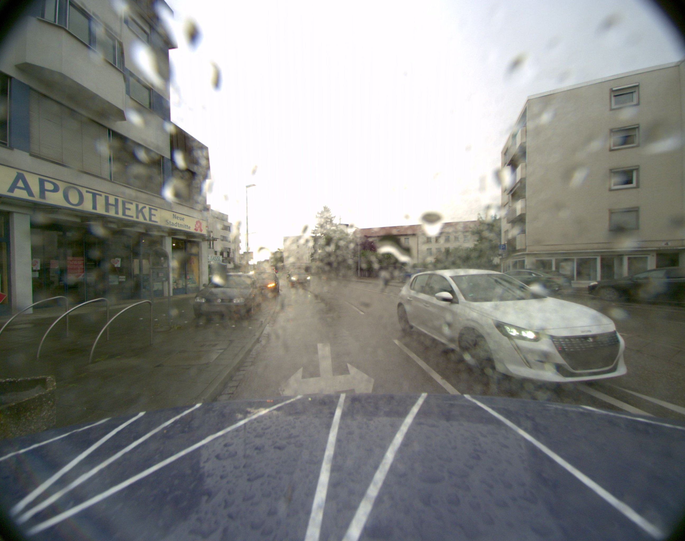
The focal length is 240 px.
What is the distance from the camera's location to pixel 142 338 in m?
5.66

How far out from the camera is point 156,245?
14711mm

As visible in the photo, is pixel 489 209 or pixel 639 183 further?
pixel 489 209

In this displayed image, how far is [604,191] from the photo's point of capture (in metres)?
16.7

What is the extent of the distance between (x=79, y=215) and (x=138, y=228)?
6.63ft

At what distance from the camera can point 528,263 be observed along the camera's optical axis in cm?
1852

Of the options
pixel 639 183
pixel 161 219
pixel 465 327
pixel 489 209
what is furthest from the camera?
pixel 489 209

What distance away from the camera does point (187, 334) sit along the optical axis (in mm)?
6169

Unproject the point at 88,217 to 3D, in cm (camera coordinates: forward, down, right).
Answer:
(881, -202, -933)

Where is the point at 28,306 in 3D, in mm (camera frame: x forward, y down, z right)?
(7304, 1023, -9577)

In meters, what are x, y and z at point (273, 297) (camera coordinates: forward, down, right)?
(13.66, 1.38, -3.97)

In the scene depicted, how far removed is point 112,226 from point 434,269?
34.5 m

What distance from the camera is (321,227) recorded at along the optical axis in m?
59.7

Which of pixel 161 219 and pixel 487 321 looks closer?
pixel 487 321

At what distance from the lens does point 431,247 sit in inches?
2125

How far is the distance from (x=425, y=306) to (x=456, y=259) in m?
34.1

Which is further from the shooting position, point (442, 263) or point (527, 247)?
point (442, 263)

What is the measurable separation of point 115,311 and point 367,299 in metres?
10.3

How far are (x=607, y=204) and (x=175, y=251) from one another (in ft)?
93.5

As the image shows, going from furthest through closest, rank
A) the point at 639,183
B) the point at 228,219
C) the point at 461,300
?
the point at 228,219 → the point at 639,183 → the point at 461,300

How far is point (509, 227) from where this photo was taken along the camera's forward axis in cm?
2421

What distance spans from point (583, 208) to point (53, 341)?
88.2 feet

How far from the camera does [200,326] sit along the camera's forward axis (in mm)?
6941
